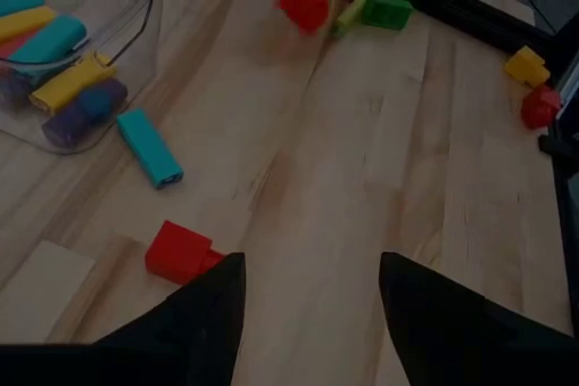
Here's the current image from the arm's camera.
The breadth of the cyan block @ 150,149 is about 2.7 cm.
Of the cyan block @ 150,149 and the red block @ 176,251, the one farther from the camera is the cyan block.
